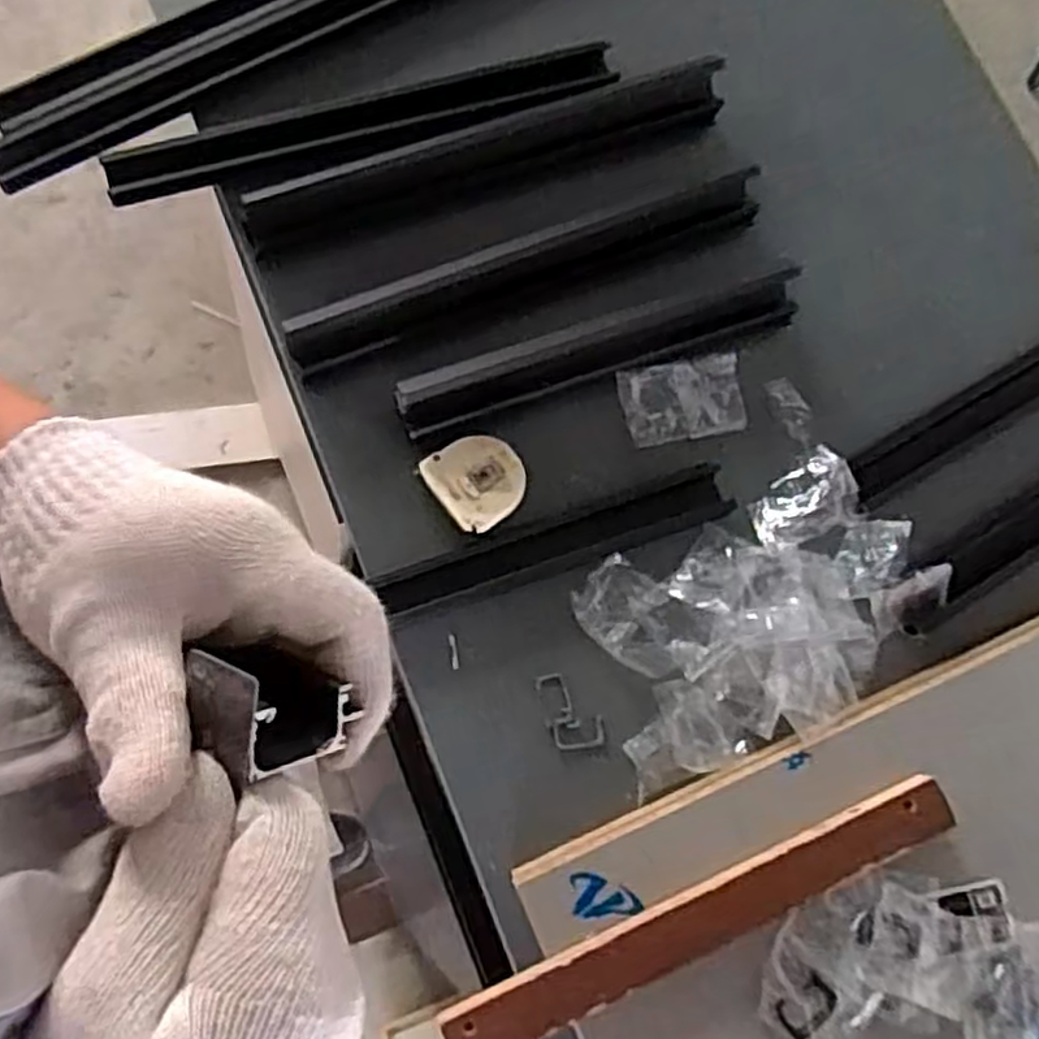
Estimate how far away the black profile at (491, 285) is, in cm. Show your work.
Edges: (285, 350), (752, 195)
True size ~ 37.7 cm
Apparent size = sqrt((752 - 285)**2 + (350 - 195)**2) = 492 px
Focal length ~ 890 px
Depth = focal length * true size / apparent size = 890 * 37.7 / 492 = 68.2 cm
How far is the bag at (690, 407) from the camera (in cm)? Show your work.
Edges: (622, 412), (743, 391)
True size ~ 9.4 cm
Apparent size = sqrt((743 - 622)**2 + (412 - 391)**2) = 123 px
Depth = focal length * true size / apparent size = 890 * 9.4 / 123 = 68.0 cm
